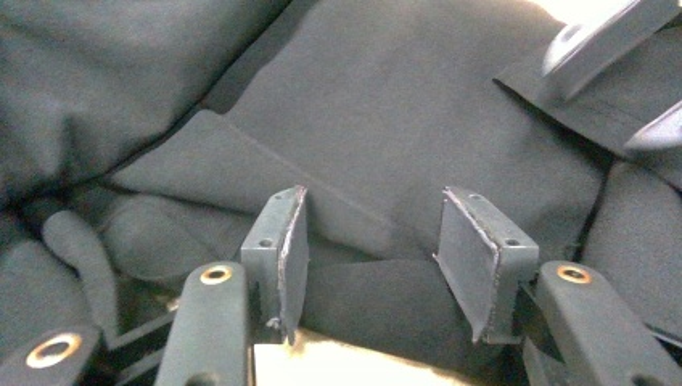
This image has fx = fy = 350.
Estimate how far from the lens point (359, 277) is. In cm, please. No need to be exact.
Answer: 10
Find the cloth. Give the pixel, then the depth in cm. If something is missing from the image, reply "missing".
Answer: (386, 105), 14 cm
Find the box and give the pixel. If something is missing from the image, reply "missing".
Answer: missing
the depth at point (557, 219) (cm)? No need to be exact.
Answer: 10
